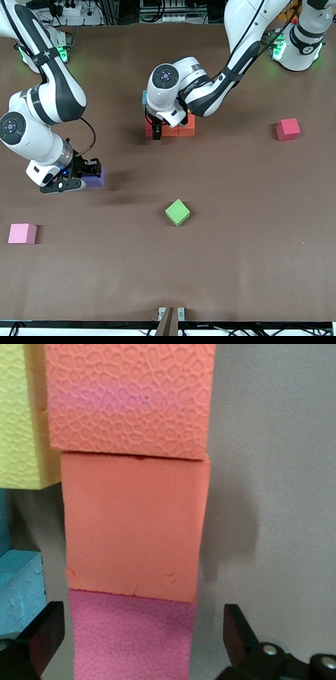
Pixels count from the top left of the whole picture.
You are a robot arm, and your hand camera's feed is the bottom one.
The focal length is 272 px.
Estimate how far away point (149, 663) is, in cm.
13.0
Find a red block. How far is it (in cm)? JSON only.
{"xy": [135, 638], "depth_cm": 12.7}
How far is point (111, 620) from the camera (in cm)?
12.5
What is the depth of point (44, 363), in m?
0.10
